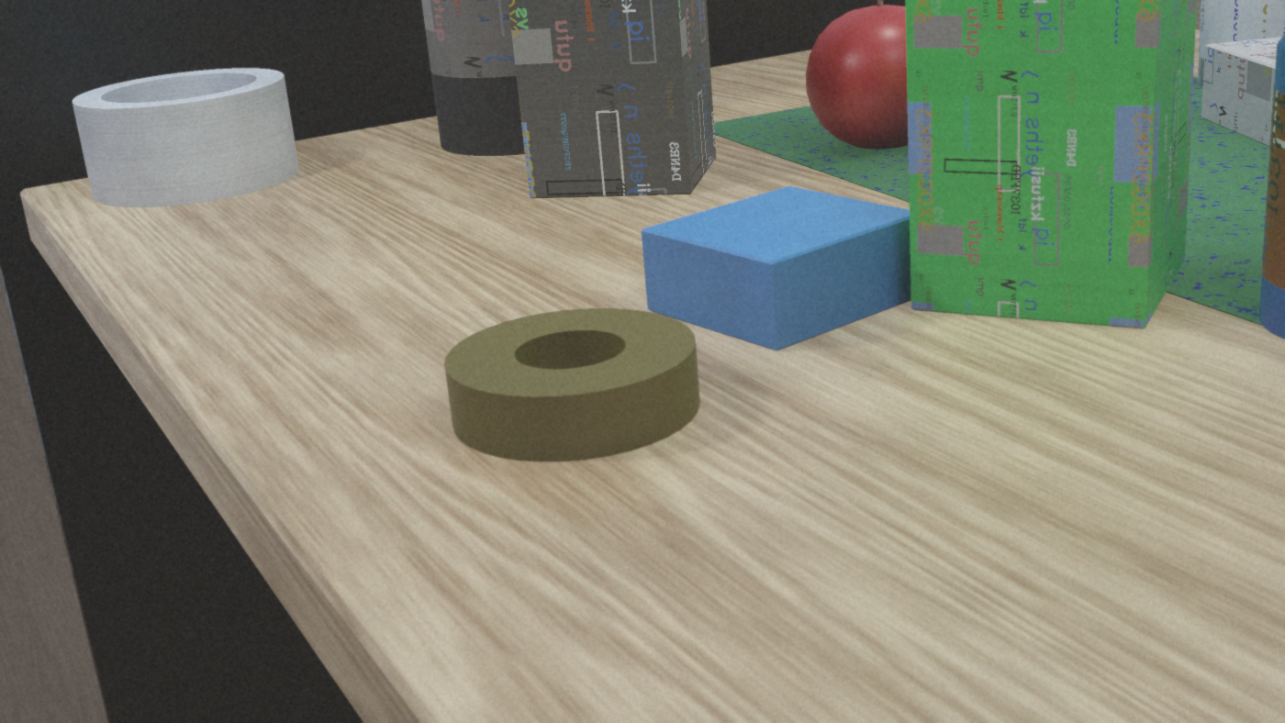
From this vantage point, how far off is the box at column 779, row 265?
461mm or so.

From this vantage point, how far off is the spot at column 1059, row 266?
That's 466mm.

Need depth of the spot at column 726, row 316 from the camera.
Around 484mm.

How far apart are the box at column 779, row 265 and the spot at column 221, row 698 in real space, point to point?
729mm

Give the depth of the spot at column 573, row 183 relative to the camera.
The depth is 672mm.

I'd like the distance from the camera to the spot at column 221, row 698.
1052mm or so.

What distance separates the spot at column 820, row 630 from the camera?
313mm.

